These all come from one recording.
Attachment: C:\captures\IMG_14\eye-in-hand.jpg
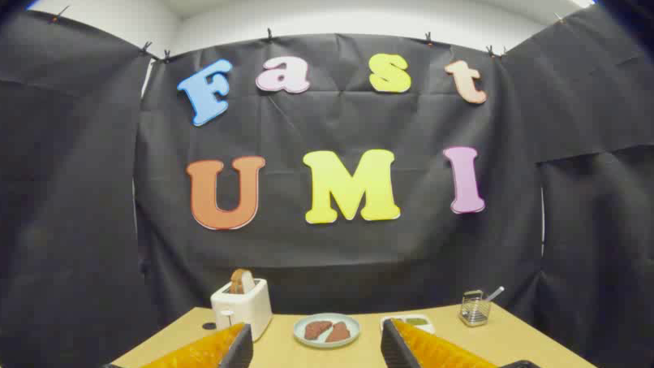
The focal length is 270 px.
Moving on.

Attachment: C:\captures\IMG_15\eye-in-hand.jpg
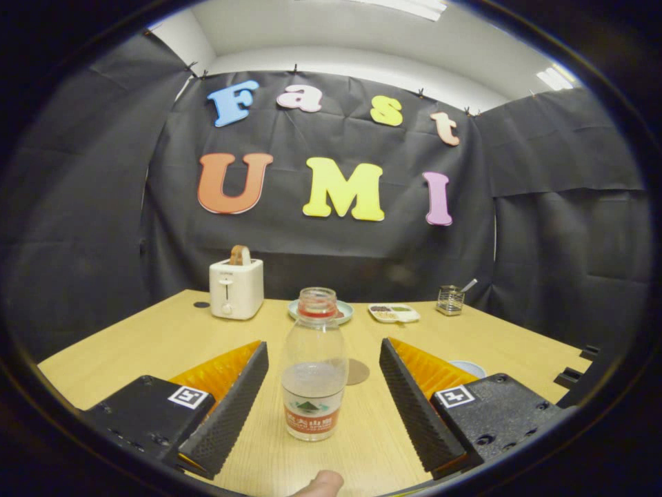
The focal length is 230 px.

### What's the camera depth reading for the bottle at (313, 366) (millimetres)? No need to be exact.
Maybe 151 millimeters.

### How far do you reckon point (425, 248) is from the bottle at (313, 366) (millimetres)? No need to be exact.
Somewhere around 947 millimeters.

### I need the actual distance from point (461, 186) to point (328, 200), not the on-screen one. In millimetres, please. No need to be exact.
About 739 millimeters.

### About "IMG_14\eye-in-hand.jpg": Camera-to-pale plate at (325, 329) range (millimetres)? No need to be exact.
About 664 millimeters.

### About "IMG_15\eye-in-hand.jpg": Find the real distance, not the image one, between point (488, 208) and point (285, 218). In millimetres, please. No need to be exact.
About 1108 millimeters, straight-line.

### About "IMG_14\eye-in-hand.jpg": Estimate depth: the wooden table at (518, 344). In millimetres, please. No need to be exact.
Its depth is about 434 millimeters.

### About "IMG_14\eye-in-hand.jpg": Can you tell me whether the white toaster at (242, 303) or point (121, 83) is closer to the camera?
The white toaster at (242, 303), I think.

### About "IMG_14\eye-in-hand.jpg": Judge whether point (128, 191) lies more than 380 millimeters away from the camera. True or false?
True

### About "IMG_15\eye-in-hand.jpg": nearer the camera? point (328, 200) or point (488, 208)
Looks like point (328, 200).

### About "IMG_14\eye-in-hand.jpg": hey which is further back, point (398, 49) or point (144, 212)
Point (398, 49), by depth.

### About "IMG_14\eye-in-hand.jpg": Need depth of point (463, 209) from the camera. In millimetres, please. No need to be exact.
About 953 millimeters from the camera.

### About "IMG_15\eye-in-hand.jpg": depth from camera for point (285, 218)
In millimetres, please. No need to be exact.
Roughly 864 millimeters.

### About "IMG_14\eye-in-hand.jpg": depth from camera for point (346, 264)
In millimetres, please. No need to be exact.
900 millimeters.

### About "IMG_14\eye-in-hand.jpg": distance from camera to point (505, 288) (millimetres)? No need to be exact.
Looks like 894 millimeters.

